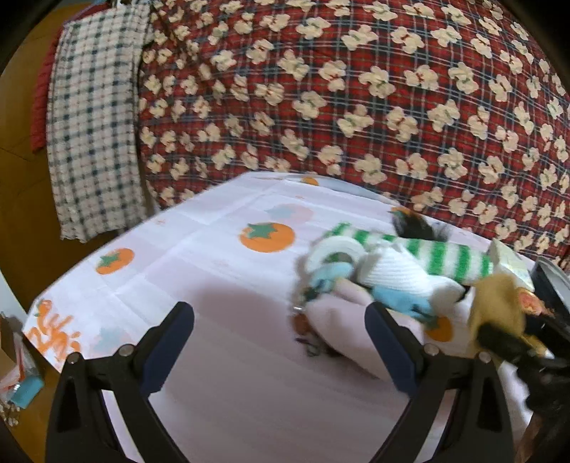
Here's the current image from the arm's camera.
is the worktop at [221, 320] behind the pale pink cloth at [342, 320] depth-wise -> Yep
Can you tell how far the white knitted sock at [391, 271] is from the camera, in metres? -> Somewhere near 0.168 m.
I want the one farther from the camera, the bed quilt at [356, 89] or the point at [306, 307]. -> Looks like the bed quilt at [356, 89].
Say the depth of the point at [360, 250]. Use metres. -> Close to 0.204 m.
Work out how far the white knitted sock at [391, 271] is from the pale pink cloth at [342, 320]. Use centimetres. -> I get 6.0 cm.
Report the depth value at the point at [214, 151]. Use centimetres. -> The camera is 62.0 cm from the point at [214, 151].
